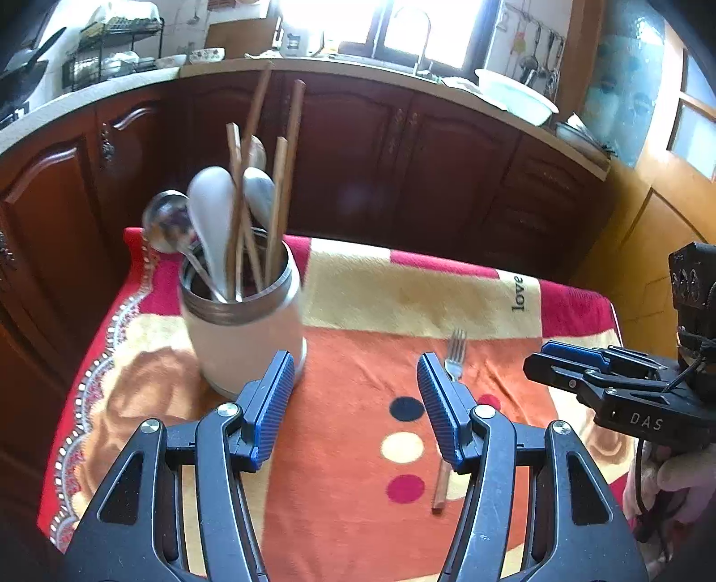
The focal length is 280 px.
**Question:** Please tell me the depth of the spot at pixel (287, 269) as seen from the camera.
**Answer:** I'd say 181 millimeters.

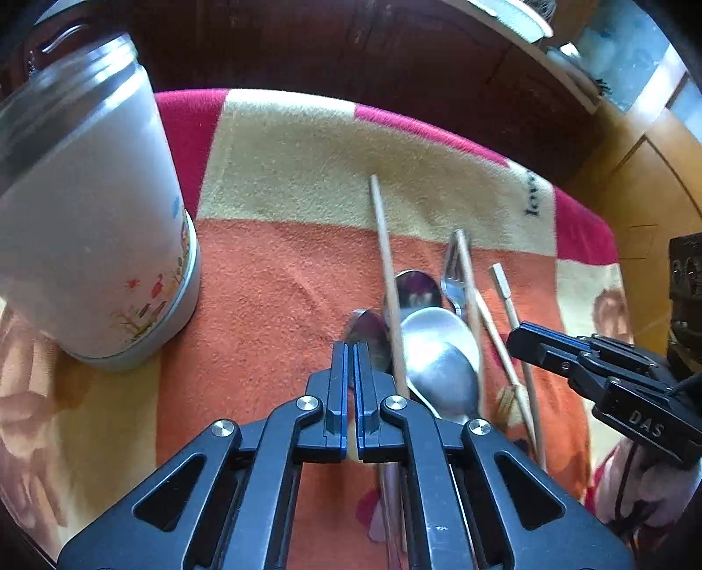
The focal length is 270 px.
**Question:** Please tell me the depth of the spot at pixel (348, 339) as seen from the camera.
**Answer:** I'd say 145 millimeters.

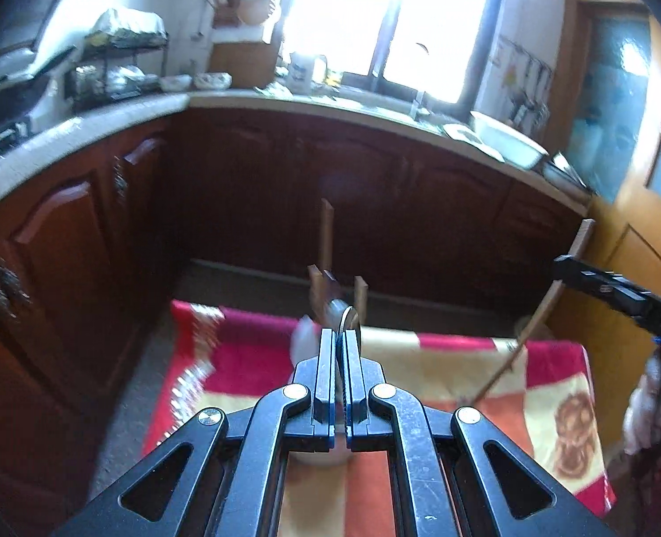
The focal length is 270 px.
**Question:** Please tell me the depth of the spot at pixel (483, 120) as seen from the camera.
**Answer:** I'd say 867 millimeters.

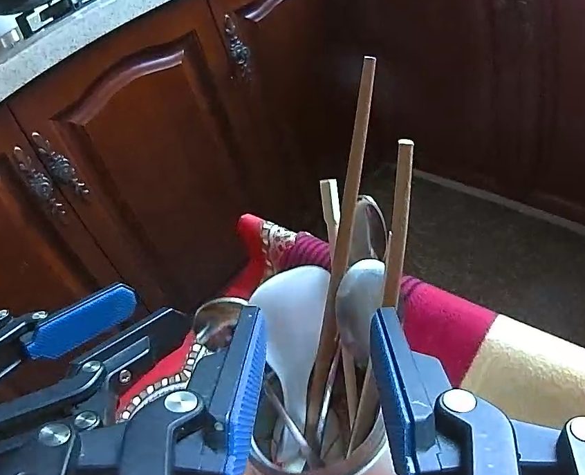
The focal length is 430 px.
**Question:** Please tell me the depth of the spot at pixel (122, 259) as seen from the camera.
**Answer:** I'd say 769 millimeters.

